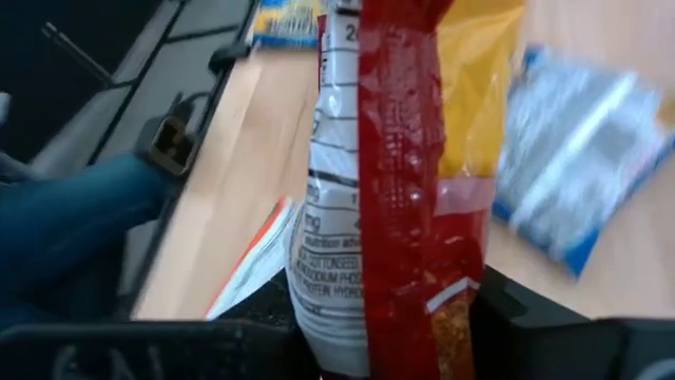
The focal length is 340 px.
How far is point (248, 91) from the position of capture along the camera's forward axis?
1.258 ft

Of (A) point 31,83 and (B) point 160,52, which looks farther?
(B) point 160,52

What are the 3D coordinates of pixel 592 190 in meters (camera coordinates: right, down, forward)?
(0.140, -0.001, 0.187)

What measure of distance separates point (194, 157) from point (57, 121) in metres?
2.12

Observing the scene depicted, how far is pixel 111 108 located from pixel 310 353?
2492 mm

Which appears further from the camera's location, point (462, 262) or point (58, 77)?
point (58, 77)

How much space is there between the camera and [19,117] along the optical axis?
1732 mm

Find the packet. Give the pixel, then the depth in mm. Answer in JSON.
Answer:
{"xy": [406, 179], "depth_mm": 57}

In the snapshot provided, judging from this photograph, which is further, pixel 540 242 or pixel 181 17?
pixel 181 17

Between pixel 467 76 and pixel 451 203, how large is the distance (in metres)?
0.02

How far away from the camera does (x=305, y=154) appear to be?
1.020ft

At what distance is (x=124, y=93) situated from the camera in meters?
2.09

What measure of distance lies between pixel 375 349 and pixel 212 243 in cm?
27.0

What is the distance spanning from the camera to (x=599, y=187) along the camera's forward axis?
0.19m

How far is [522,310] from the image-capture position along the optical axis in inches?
2.39

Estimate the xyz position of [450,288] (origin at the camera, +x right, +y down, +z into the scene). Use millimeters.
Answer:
(20, 17, 61)

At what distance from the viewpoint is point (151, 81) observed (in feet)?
6.77

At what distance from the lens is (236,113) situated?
1.222 feet
